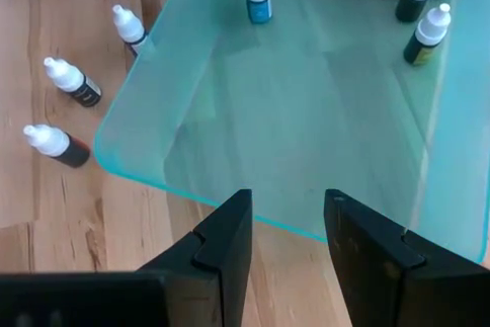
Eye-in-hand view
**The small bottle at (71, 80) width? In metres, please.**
0.017 m

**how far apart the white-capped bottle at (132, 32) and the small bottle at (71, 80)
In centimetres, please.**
5.3 cm

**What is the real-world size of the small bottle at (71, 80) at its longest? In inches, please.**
1.8 in

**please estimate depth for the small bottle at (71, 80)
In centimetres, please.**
22.1 cm

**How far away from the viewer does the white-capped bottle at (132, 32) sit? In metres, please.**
0.232 m

